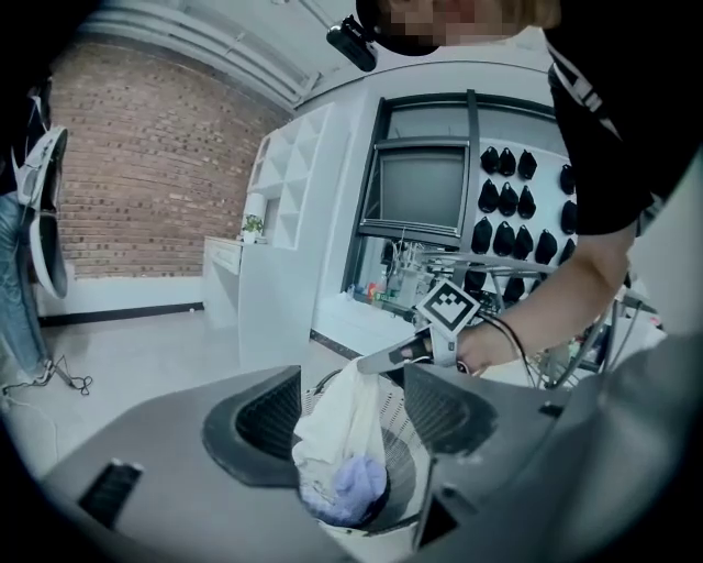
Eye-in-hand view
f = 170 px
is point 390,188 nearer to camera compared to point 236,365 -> Nope
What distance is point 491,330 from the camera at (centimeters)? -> The camera is 19.0 cm from point 491,330.
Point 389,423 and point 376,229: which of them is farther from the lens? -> Point 376,229 is more distant.
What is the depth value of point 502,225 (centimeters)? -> It's about 92.9 cm away.
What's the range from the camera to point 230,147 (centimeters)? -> It's roughly 117.6 cm from the lens.
